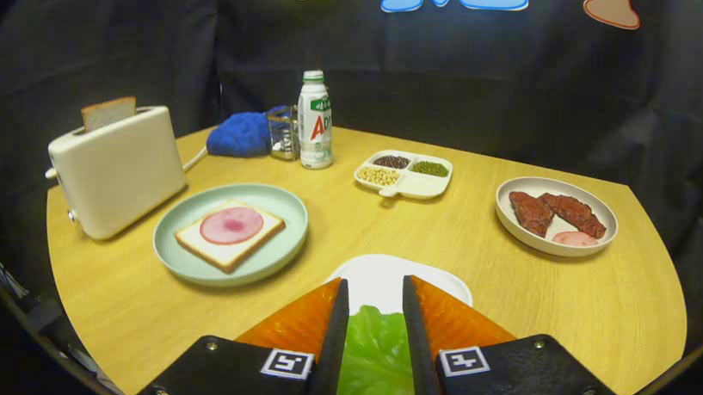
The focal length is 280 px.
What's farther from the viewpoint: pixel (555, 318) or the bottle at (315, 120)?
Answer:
the bottle at (315, 120)
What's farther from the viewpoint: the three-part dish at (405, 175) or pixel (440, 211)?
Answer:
the three-part dish at (405, 175)
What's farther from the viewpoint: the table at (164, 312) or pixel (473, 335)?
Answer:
the table at (164, 312)
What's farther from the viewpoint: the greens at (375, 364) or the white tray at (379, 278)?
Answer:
the white tray
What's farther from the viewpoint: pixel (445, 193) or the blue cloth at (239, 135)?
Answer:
the blue cloth at (239, 135)
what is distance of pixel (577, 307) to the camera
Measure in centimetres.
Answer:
20.6 cm
